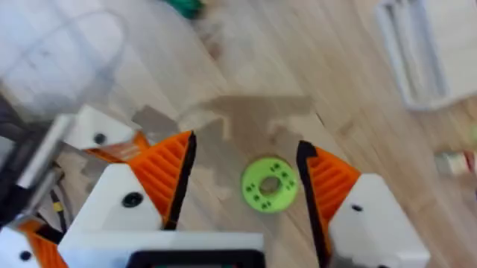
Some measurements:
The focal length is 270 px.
Q1. How far should the jaws open to grab the green disc at pixel [269, 178]?
A1. 88mm

Q2. Which is the more distant of the green disc at pixel [269, 178] and the small black screw at pixel [133, 198]?
A2. the green disc

